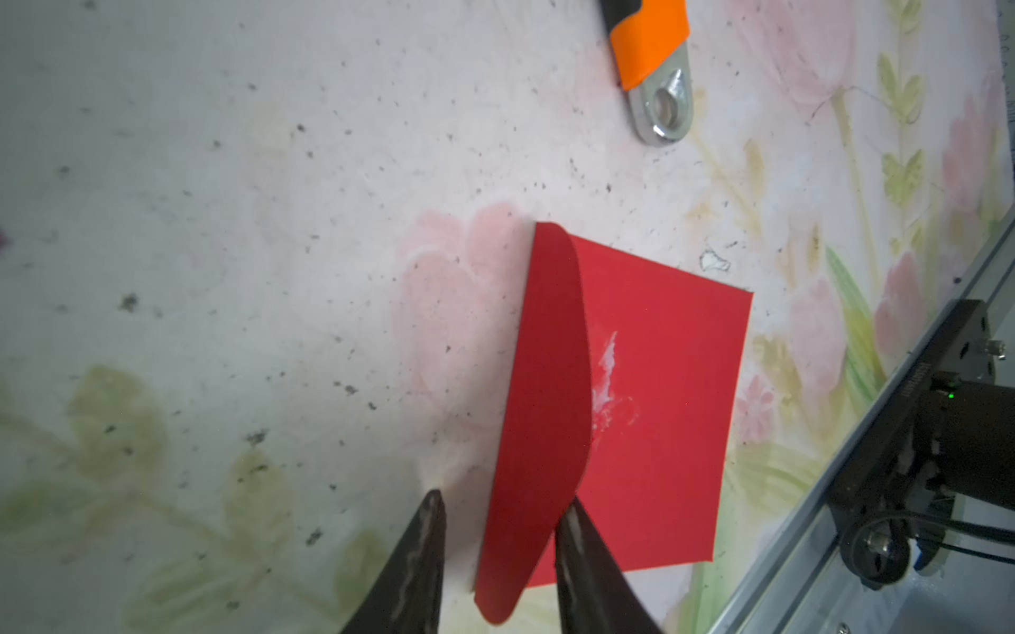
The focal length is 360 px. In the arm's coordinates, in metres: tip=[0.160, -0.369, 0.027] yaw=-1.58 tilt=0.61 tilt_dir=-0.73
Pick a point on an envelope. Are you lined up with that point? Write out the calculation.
Envelope: at (664, 340)
Spot straight below the gripper: (480, 483)
Error right in the picture ~ 0.075 m
Error up in the picture ~ 0.038 m
Picture right, in the arm's axes = (cos(yaw), sin(yaw)) = (cos(-1.58), sin(-1.58)) = (-0.009, -1.000)
Picture up, in the arm's axes = (-sin(yaw), cos(yaw)) = (1.000, -0.009)
Move = error right * picture right + error up * picture up = 0.075 * (-0.009, -1.000) + 0.038 * (1.000, -0.009) = (0.037, -0.075) m
Target = tip + move = (0.160, -0.369) + (0.037, -0.075) = (0.197, -0.444) m
Length of the move = sqrt(0.037**2 + (-0.075)**2) = 0.084 m
Lined up (within 0.02 m)? 0.084 >= 0.02, so no
